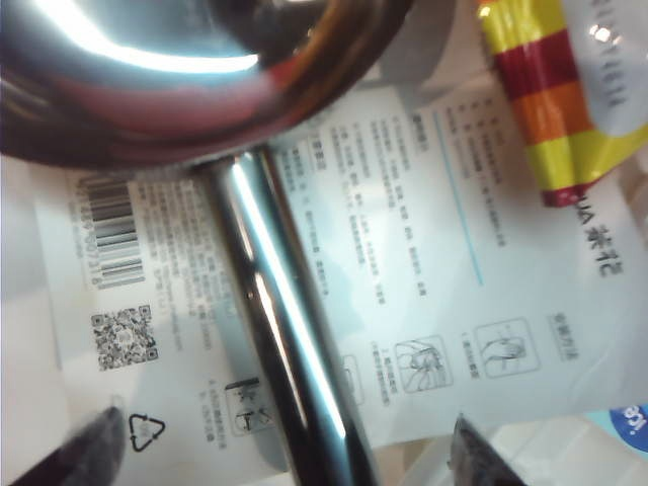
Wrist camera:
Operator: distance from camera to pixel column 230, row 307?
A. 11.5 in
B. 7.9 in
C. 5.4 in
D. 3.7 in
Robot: C
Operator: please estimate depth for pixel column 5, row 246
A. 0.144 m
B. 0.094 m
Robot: A
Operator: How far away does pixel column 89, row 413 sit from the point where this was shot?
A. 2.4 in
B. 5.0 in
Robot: B
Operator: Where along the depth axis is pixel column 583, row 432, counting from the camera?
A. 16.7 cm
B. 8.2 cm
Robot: A
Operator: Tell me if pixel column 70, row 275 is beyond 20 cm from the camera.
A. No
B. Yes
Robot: A
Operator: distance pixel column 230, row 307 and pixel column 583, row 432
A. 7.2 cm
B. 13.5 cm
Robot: B
